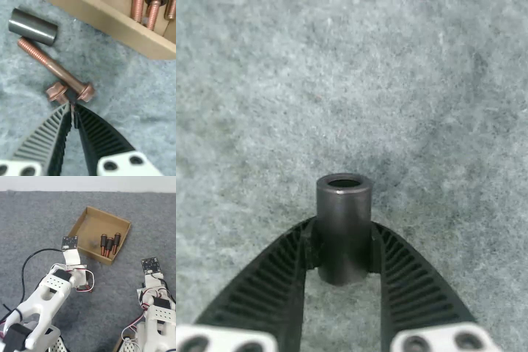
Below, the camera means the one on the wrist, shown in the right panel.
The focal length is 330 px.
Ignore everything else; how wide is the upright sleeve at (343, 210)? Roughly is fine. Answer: 19 mm
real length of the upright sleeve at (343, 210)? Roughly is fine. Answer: 39 mm
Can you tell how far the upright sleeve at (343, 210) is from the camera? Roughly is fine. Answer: 109 mm
